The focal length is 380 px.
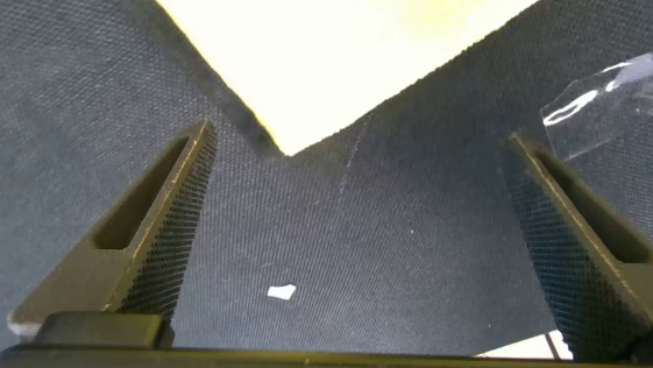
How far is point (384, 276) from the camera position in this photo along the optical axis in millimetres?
190

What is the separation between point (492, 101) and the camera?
0.133 m

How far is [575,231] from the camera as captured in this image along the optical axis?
0.083m

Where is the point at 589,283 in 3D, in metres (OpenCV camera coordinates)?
(0.055, 0.021, 0.079)

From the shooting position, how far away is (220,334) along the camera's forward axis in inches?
9.05

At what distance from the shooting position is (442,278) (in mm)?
188

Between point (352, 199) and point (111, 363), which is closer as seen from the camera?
point (111, 363)

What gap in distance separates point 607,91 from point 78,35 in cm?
18.1

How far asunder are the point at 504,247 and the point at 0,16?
0.697 ft

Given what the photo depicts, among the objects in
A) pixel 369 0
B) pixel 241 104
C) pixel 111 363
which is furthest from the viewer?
pixel 241 104

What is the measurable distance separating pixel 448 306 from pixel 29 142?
0.678 ft

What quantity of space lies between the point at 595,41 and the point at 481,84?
0.036 meters

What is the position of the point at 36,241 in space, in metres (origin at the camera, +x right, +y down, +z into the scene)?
(-0.140, 0.028, 0.179)

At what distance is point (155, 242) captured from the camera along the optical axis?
80 millimetres

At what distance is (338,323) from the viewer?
219 millimetres

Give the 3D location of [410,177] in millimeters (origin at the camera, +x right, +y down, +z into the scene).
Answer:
(34, -3, 153)

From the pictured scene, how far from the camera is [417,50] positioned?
0.120 meters

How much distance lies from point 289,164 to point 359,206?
3.6cm

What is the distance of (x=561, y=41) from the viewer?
0.393 ft

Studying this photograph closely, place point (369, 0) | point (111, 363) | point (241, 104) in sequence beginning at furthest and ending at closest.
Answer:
point (241, 104) → point (369, 0) → point (111, 363)

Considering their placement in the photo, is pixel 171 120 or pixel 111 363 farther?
pixel 171 120

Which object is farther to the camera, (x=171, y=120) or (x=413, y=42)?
(x=171, y=120)

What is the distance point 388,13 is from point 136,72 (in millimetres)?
88
